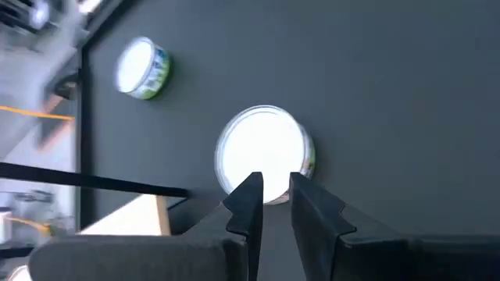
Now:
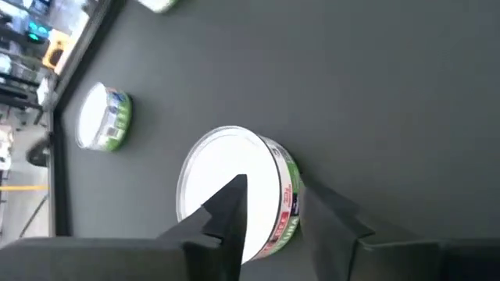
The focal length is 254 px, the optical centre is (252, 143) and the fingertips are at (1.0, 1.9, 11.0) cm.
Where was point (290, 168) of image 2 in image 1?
[311, 151]
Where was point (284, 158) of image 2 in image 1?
[309, 141]
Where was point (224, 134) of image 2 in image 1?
[263, 111]
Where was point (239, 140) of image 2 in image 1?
[275, 120]
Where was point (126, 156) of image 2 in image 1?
[160, 107]
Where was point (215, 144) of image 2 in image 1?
[255, 117]
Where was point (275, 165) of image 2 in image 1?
[303, 145]
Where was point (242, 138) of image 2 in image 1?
[278, 119]
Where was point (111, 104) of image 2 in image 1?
[155, 59]
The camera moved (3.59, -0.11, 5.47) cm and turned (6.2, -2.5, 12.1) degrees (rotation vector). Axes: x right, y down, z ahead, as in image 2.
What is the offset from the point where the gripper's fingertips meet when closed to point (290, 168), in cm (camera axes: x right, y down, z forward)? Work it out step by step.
Same point in image 1: (311, 151)
Lens distortion: small
Corrected for the turn = (311, 151) rotated by (-6.2, 2.5, -12.1) degrees = (326, 165)
Shift in x = 326 - 290 = 36 px
Pixels from centre = 326 - 252 = 74 px
Depth = (focal length · move right - pixels from centre · move ahead) / shift = (254 · 3.59 - 74 · 5.47) / 36 = (911.86 - 404.78) / 36 = 507.08 / 36 = 14.1 cm
Right of the camera = (x - centre x) · depth / focal length = (290 - 252) · 14.1 / 254 = 2.1 cm
Down from the camera = (y - centre y) · depth / focal length = (168 - 143) · 14.1 / 254 = 1.4 cm
From the fingertips = (right, down, depth) - fingertips = (2.1, 1.4, 14.1) - (1.0, 1.9, 11.0) = (1.1, -0.5, 3.1) cm
Between the fingers? no
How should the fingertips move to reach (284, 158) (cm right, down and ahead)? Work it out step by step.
Same point in image 1: (309, 141)
Lens distortion: small
Corrected for the turn = (309, 141) rotated by (-6.2, 2.5, -12.1) degrees = (322, 155)
Shift in x = 322 - 284 = 38 px
Pixels from centre = 322 - 252 = 70 px
Depth = (focal length · move right - pixels from centre · move ahead) / shift = (254 · 3.59 - 70 · 5.47) / 38 = (911.86 - 382.9) / 38 = 528.96 / 38 = 13.9 cm
Right of the camera = (x - centre x) · depth / focal length = (284 - 252) · 13.9 / 254 = 1.8 cm
Down from the camera = (y - centre y) · depth / focal length = (158 - 143) · 13.9 / 254 = 0.8 cm
From the fingertips = (right, down, depth) - fingertips = (1.8, 0.8, 13.9) - (1.0, 1.9, 11.0) = (0.8, -1.1, 2.9) cm
Between the fingers? no
